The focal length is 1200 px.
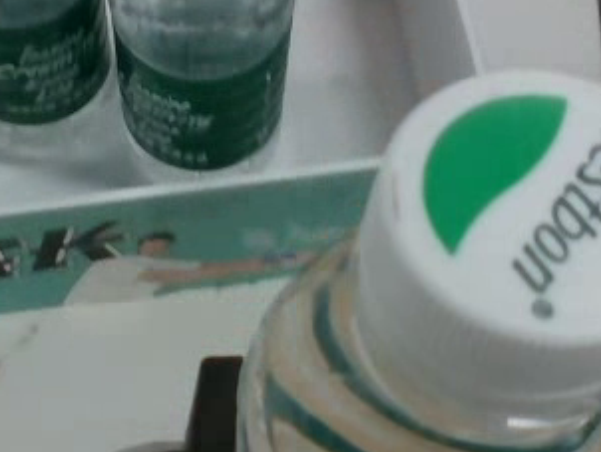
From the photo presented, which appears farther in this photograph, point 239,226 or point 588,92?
point 239,226

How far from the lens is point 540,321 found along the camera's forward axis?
0.396ft

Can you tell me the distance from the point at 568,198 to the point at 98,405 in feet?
1.083

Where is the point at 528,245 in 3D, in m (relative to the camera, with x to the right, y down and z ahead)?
(0.023, 0.002, 0.125)

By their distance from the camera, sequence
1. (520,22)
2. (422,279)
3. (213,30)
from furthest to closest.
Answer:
(520,22) → (213,30) → (422,279)

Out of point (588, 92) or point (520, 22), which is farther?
point (520, 22)

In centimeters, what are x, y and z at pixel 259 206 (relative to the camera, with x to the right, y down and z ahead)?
(-1.3, -0.7, 39.2)

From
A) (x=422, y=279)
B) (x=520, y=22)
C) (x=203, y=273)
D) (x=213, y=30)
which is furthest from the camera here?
(x=520, y=22)

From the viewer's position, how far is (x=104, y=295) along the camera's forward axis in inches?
17.41

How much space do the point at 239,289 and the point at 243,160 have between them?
5.3 cm

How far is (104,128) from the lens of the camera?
467 millimetres

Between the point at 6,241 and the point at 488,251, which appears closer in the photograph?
the point at 488,251

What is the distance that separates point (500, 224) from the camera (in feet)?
0.412

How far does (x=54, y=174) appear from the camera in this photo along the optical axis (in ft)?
1.541

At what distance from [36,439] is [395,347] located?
319mm

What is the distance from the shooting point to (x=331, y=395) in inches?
5.66

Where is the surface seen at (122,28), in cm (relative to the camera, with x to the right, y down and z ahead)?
(-5.5, -6.1, 37.0)

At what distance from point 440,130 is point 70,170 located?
35.5cm

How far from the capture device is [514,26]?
1.728ft

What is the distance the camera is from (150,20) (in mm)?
359

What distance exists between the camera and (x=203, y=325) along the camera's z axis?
17.73 inches

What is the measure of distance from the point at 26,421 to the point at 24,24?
0.143 m
